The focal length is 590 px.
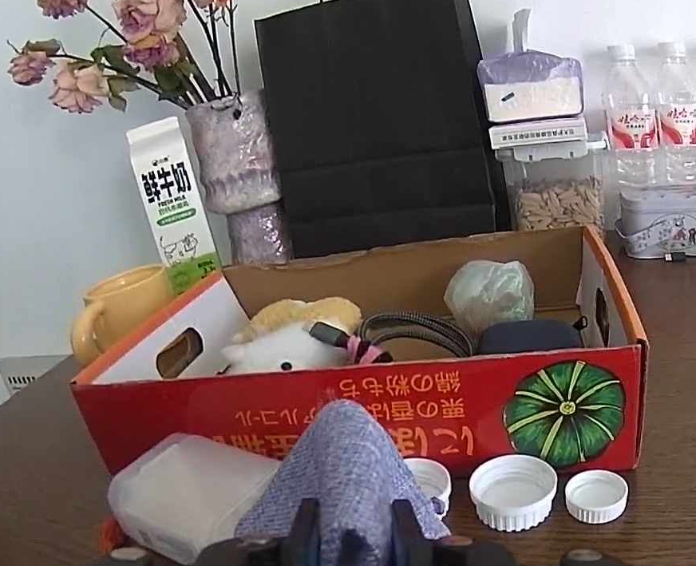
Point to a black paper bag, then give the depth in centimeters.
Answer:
(378, 101), 64.3 centimeters

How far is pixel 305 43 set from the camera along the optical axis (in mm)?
659

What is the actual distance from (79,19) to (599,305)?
3.042 ft

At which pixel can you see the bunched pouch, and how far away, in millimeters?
(346,469), 138 millimeters

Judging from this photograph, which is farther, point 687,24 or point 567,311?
point 687,24

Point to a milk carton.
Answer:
[175, 213]

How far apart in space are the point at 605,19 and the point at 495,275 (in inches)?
16.45

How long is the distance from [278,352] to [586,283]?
0.781 ft

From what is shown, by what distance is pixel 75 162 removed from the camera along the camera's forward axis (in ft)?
3.206

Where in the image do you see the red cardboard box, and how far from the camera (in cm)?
[473,413], 27.1 cm

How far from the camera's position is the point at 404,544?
0.339 feet

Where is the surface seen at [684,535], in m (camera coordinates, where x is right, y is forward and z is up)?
(0.148, 0.212, -0.105)

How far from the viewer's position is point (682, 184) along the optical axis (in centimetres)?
58.1

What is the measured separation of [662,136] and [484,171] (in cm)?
21.3

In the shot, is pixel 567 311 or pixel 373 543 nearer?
pixel 373 543

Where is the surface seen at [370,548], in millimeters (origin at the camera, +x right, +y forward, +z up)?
(5, 115, -55)

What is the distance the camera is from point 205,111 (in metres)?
0.705

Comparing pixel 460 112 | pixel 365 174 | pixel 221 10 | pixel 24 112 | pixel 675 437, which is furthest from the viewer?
pixel 24 112

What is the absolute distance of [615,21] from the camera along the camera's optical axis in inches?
23.76

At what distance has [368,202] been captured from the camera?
0.685 meters

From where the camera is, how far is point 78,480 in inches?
14.29
